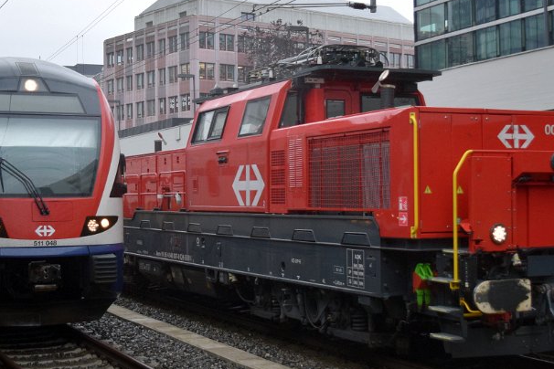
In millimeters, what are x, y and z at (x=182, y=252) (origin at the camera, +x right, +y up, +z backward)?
(-1628, -1169, -13256)

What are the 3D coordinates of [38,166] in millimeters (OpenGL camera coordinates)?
(-2969, 221, -9500)

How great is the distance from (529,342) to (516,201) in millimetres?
1434

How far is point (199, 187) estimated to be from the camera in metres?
12.9

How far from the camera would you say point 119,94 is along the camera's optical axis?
7549 centimetres

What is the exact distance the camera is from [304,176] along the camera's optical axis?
32.5 ft

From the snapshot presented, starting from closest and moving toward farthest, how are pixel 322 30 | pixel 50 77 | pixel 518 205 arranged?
pixel 518 205 → pixel 50 77 → pixel 322 30

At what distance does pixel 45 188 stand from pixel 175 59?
5888 centimetres

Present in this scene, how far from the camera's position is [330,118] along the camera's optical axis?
10258 mm

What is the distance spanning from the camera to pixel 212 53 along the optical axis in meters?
64.9

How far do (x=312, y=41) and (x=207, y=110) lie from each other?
161 ft

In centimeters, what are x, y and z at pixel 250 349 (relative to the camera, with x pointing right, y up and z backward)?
(-35, -221, -1042)

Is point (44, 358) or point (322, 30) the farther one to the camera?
point (322, 30)

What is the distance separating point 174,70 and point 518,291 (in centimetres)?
6188

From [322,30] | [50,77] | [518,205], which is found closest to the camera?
[518,205]

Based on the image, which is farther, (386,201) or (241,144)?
(241,144)

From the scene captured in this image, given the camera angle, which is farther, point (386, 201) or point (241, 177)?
point (241, 177)

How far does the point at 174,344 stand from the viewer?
10576 millimetres

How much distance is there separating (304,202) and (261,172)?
125cm

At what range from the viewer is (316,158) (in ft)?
32.0

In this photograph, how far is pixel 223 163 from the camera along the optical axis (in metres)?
12.0

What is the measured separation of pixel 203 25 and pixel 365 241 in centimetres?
5687

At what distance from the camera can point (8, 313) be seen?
9.47 metres
